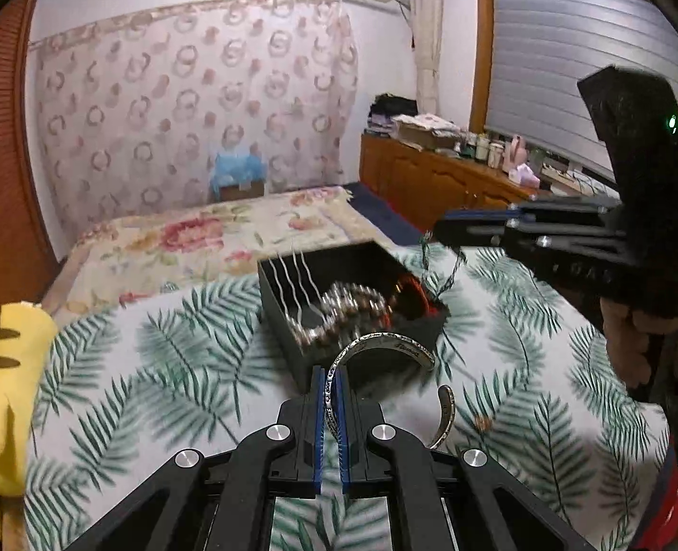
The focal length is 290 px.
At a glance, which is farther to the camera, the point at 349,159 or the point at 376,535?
the point at 349,159

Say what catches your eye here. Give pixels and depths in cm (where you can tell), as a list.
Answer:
- palm-leaf cloth (163, 358): 22.7 cm
- silver open cuff bracelet (392, 344)
- black jewelry box (364, 263): 32.1 cm

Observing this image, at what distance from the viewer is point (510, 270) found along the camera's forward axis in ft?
1.33

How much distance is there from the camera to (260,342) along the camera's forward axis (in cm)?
25.7

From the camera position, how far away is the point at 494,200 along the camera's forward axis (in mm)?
1303

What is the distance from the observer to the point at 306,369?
183 mm

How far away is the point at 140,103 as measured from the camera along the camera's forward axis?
4.314 feet

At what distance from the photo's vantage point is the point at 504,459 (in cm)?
16.8

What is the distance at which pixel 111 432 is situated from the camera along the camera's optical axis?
15.6 centimetres

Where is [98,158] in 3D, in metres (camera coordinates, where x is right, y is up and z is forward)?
(-1.557, 0.823, 1.328)

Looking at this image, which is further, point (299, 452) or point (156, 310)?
point (156, 310)

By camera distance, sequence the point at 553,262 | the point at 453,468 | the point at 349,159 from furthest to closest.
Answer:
the point at 349,159 > the point at 553,262 > the point at 453,468

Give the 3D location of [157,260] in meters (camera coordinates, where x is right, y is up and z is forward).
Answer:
(-0.625, 0.065, 0.877)

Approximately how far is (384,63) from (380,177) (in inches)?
39.17

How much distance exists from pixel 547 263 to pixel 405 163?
1.92 meters

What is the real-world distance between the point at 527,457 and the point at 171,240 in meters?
1.19

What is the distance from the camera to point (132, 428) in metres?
0.17

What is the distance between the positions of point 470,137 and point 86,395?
2.10m
